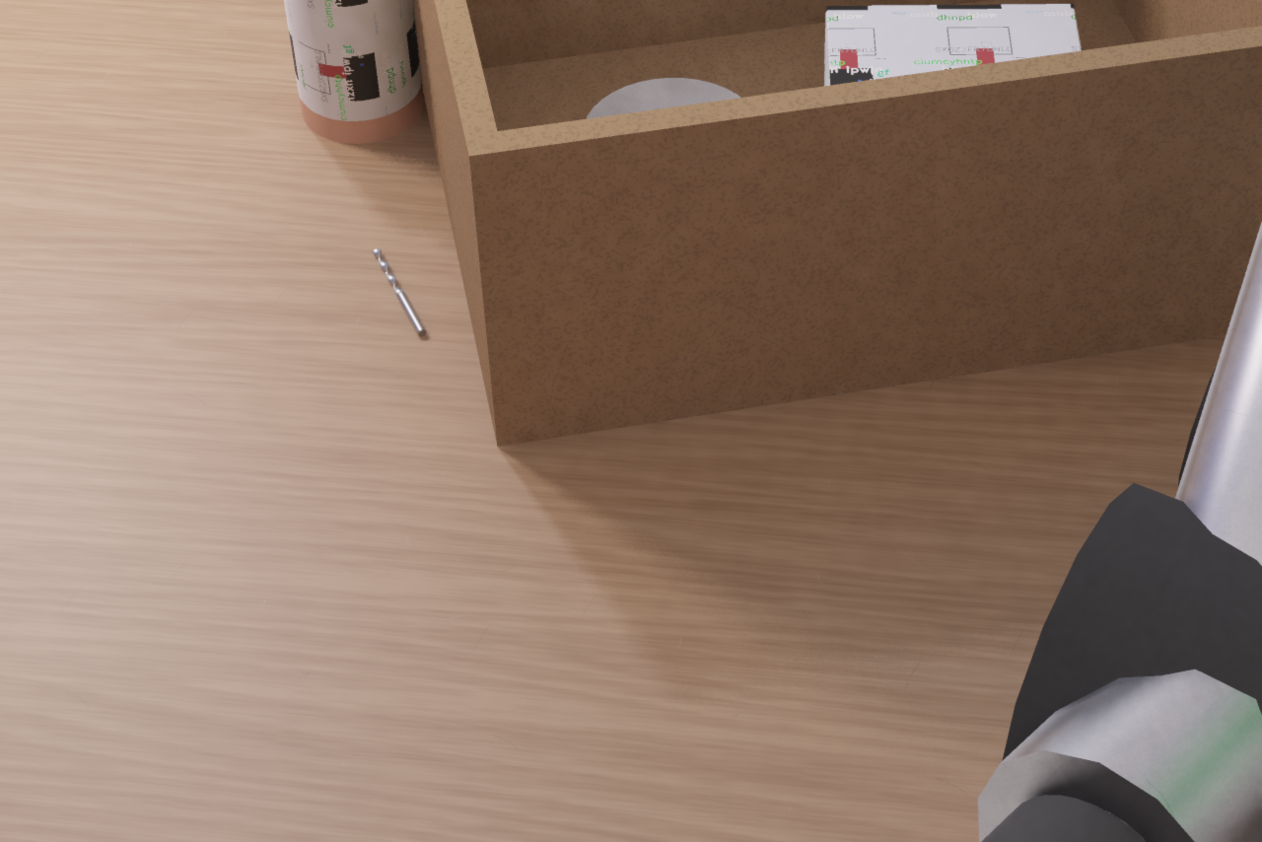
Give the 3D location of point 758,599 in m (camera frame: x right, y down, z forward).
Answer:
(0.055, 0.077, 1.044)

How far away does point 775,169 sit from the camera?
1.030m

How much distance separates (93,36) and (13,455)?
1.082ft

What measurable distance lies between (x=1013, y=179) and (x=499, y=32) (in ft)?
1.168

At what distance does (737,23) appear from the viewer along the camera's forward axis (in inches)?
52.29

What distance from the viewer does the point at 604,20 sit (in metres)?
1.310

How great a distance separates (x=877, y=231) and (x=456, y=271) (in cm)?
24.0

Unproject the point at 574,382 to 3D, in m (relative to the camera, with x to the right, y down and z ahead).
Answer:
(-0.026, -0.018, 1.095)

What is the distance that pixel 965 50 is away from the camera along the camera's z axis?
121.3 centimetres

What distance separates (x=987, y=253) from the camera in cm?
108.8

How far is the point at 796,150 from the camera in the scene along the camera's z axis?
1025 millimetres

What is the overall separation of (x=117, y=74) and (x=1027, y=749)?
2.957 feet

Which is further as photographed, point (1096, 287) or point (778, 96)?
point (1096, 287)

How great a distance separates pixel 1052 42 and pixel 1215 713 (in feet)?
2.358

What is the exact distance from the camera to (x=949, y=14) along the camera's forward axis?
4.053ft

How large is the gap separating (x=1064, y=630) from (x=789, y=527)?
0.504 meters

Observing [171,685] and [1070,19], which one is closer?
[171,685]

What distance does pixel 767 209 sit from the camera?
104.5cm

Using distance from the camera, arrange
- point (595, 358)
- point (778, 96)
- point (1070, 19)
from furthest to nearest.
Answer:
point (1070, 19)
point (595, 358)
point (778, 96)

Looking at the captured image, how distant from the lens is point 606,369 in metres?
1.094

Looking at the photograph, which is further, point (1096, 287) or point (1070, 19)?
point (1070, 19)

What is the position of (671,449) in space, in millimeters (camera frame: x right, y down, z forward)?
(19, 13, 1111)

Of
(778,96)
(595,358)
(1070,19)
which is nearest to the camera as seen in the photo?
(778,96)
